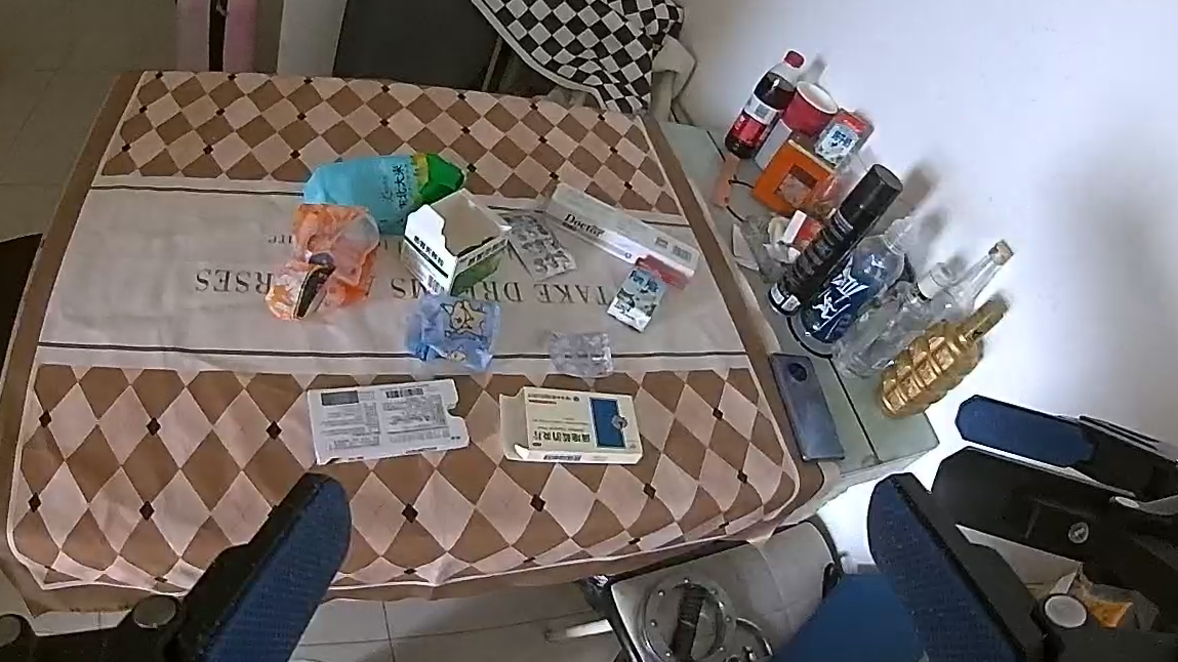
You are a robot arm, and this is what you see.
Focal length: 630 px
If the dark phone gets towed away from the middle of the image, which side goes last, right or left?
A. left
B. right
A
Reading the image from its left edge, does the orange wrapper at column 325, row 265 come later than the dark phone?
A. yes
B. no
B
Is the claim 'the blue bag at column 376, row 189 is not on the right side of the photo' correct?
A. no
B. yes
B
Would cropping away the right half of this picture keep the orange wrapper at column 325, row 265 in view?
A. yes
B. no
A
